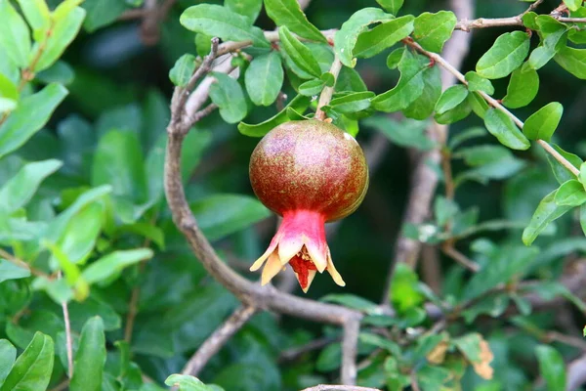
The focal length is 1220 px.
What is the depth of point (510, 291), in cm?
63.6
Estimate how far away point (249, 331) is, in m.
0.650
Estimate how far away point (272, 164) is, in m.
0.430
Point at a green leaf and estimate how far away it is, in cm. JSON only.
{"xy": [222, 24], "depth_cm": 46.1}
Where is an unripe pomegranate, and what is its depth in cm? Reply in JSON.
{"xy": [307, 193], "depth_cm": 43.0}
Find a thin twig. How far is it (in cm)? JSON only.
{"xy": [211, 255], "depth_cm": 52.5}
